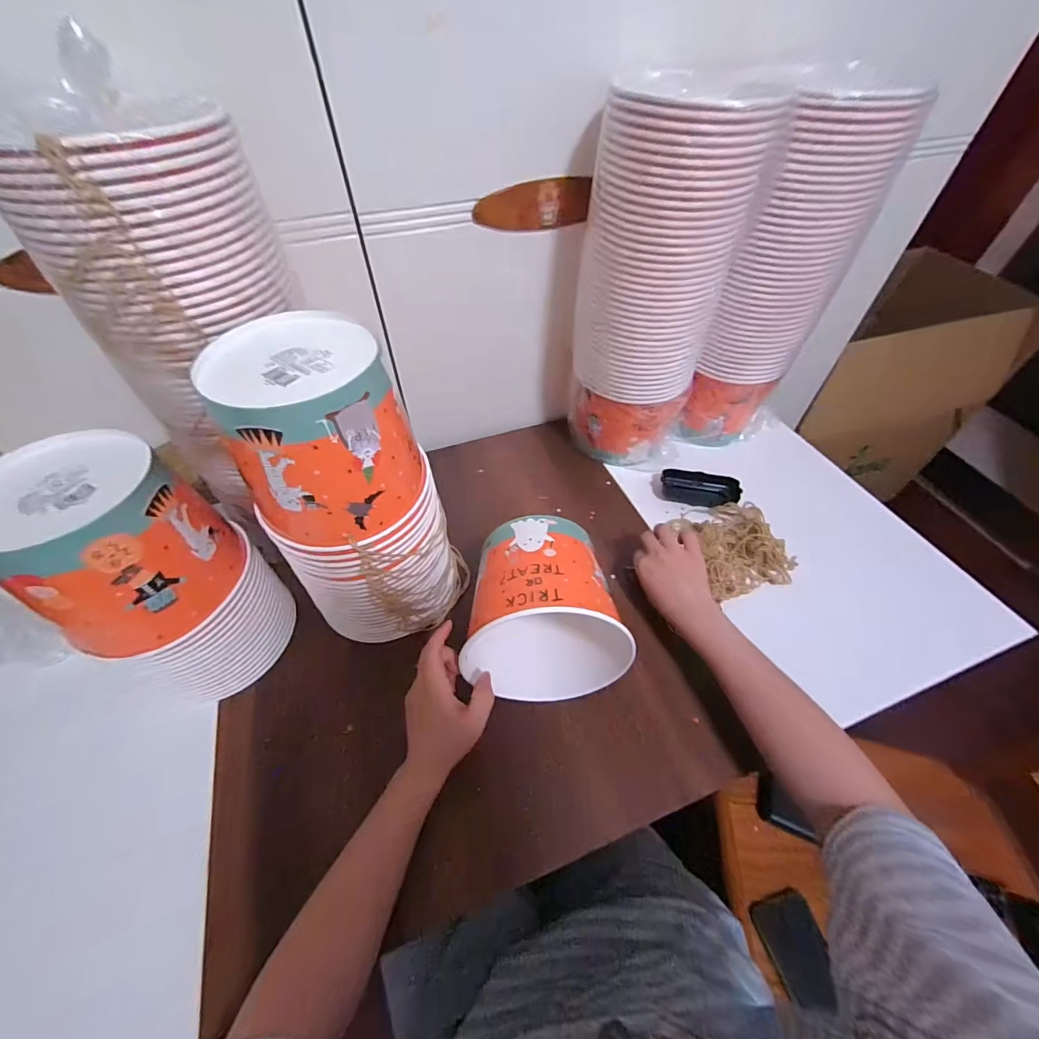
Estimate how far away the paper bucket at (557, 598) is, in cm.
45.2
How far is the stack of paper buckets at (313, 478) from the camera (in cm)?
43.4
